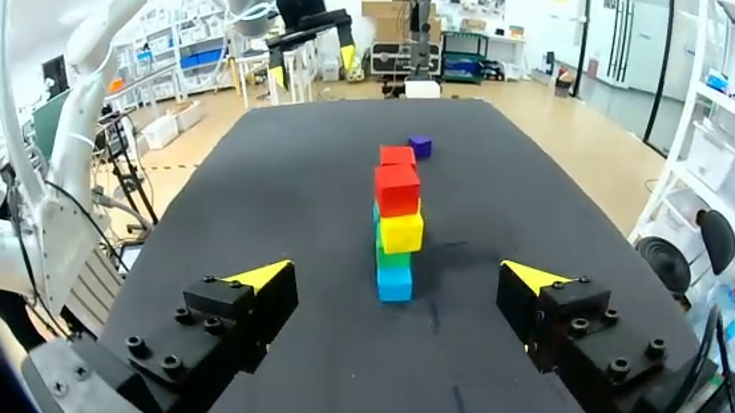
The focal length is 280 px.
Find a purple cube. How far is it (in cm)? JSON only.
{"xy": [420, 144], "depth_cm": 46.6}
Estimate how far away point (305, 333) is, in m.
0.205
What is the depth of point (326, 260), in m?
0.282
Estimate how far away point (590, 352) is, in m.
0.045
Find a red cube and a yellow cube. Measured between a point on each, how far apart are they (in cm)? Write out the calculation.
Red cube: pixel (396, 182), depth ≈ 20.9 cm
Yellow cube: pixel (400, 230), depth ≈ 21.4 cm
Difference in the image plane ≈ 3.8 cm
Depth difference = 21.4 - 20.9 = 0.5 cm
Straight-line distance = √(difference in the image plane² + depth difference²) = √(3.8² + 0.5²) = 3.8 cm
